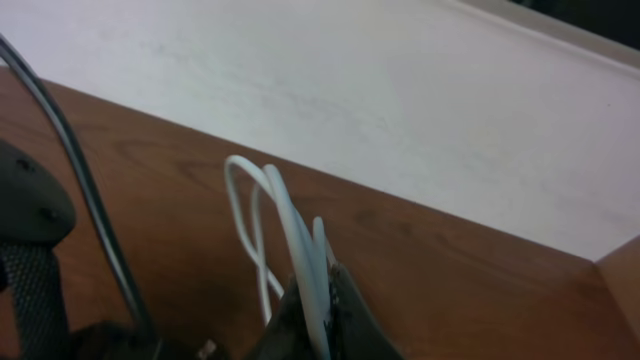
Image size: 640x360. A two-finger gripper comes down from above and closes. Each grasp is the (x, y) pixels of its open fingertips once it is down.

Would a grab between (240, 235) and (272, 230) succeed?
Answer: Yes

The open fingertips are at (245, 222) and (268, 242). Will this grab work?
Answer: No

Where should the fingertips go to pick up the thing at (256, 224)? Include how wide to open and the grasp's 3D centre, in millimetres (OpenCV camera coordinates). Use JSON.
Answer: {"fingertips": [[243, 248], [274, 243]], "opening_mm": 50, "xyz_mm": [-89, 104, 501]}

